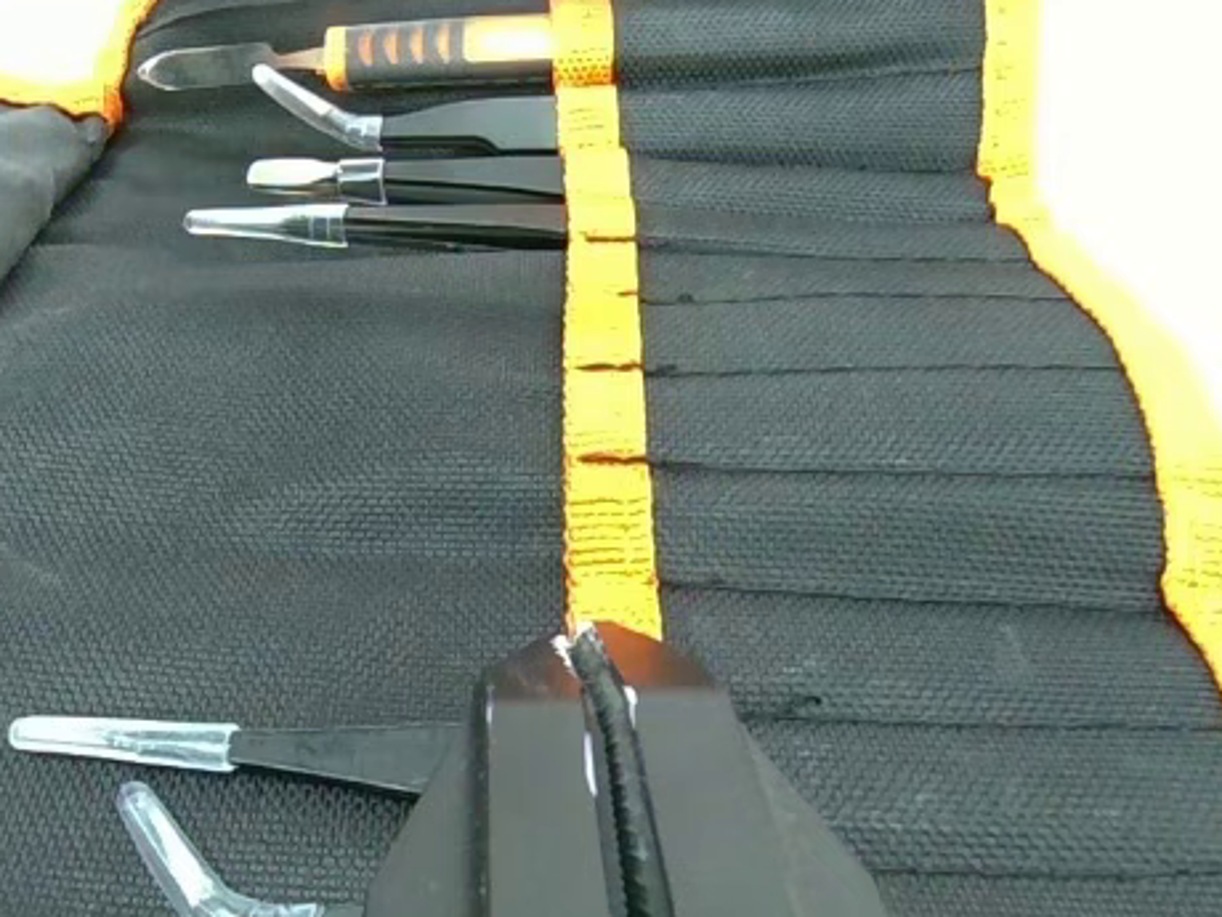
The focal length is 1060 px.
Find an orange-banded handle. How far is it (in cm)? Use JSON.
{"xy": [471, 49], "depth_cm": 17.6}
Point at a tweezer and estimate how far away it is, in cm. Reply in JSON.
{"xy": [503, 123], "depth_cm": 17.2}
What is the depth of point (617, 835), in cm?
6.7
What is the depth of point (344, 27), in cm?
18.1
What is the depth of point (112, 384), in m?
0.142
